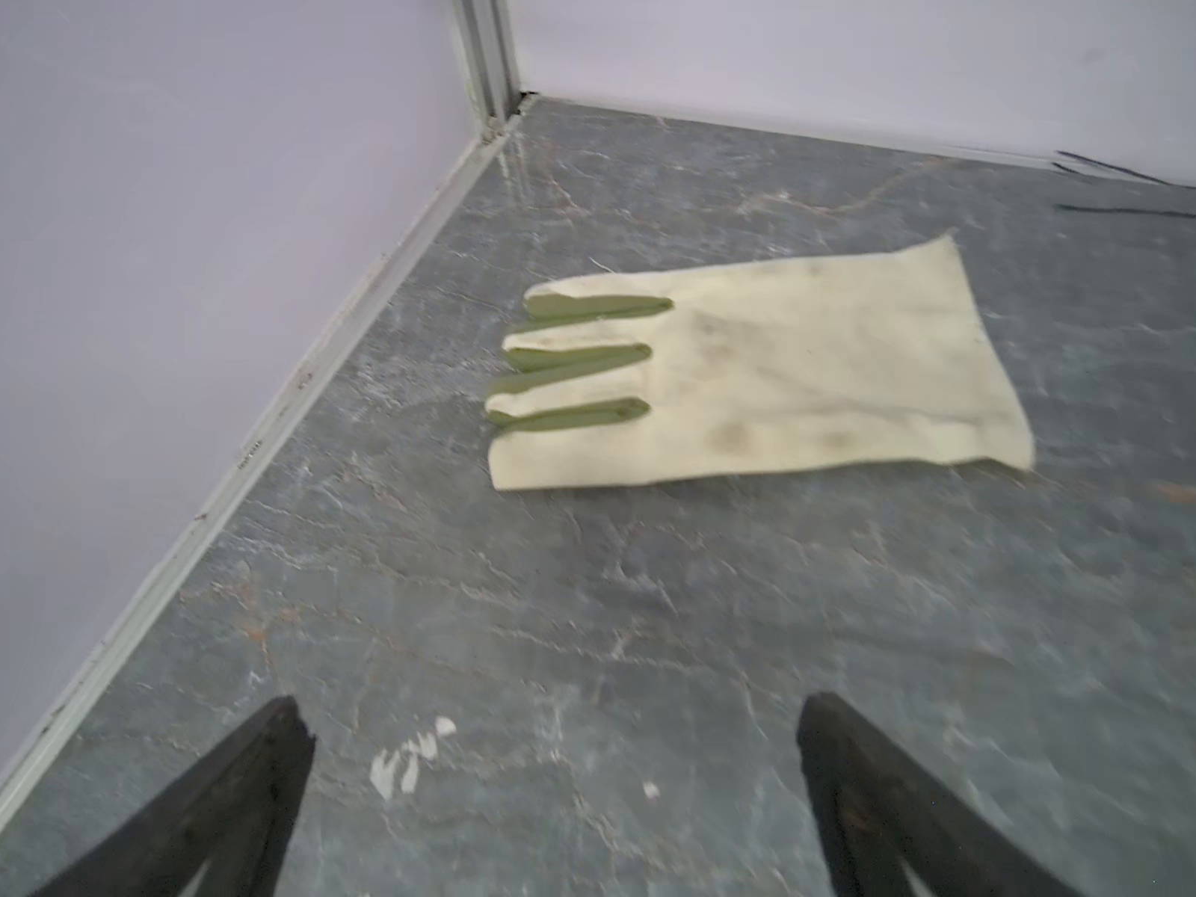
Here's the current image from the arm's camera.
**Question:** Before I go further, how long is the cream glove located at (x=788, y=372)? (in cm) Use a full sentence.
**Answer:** The maximum extent of the cream glove located at (x=788, y=372) is roughly 24.8 cm.

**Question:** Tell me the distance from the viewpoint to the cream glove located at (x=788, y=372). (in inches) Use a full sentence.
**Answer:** The cream glove located at (x=788, y=372) lies at roughly 10.1 in from the camera.

